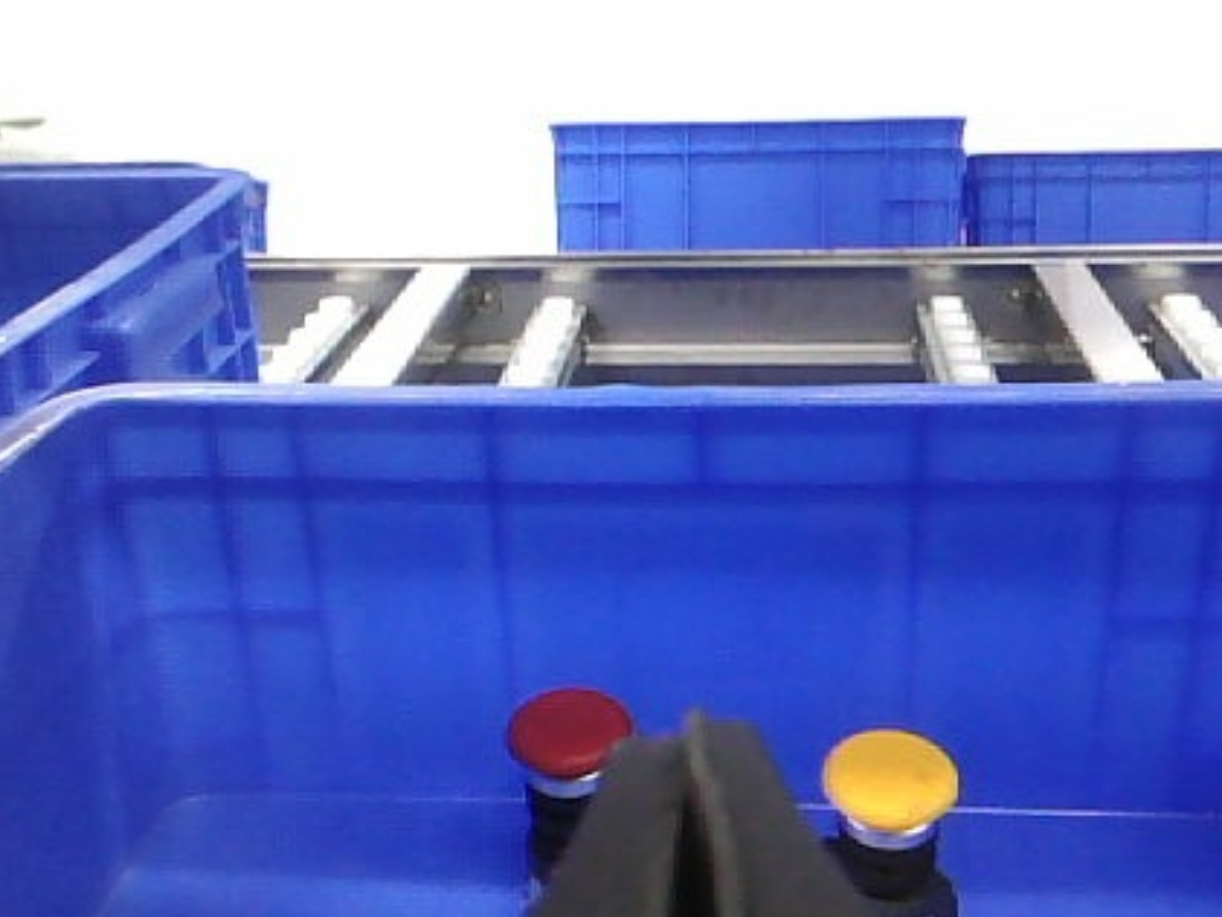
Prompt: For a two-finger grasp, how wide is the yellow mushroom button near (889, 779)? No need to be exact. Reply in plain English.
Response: I'd say 4 cm.

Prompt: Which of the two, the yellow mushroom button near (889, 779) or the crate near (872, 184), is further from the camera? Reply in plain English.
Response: The crate, I'd say.

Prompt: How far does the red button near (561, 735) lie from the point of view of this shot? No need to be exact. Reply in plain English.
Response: It's roughly 42 cm from the lens.

